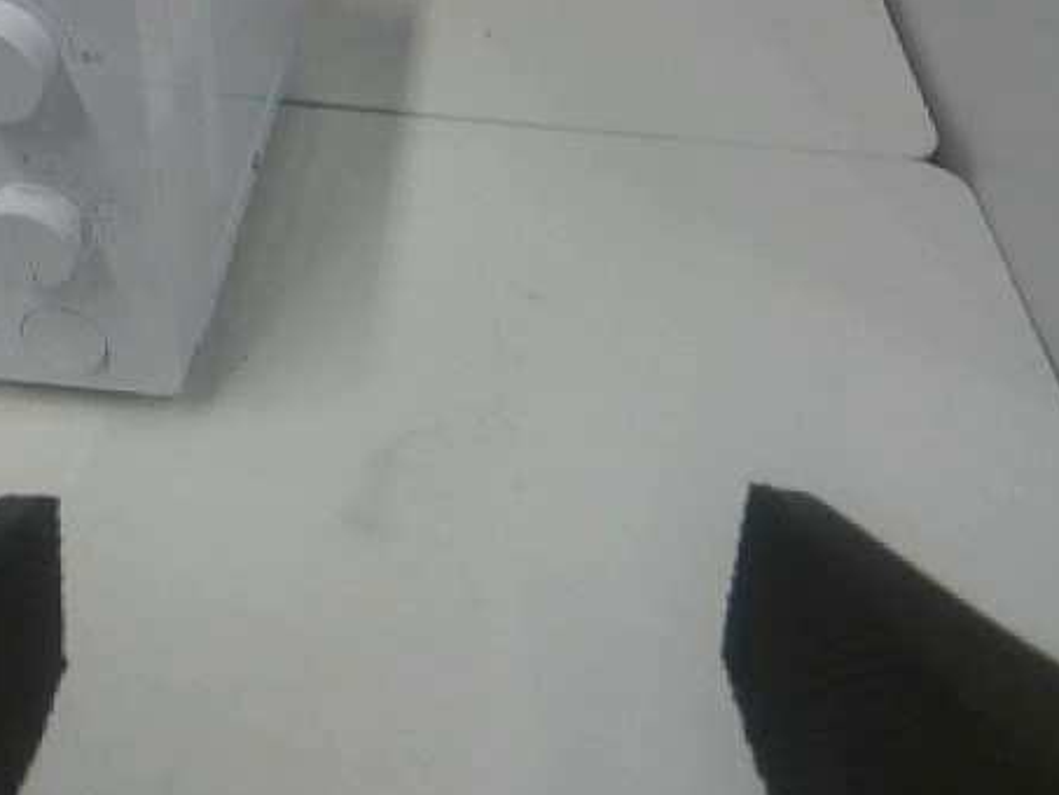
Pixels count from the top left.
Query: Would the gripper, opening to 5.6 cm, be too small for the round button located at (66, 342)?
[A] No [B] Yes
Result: A
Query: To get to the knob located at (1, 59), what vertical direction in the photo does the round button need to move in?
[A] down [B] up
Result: B
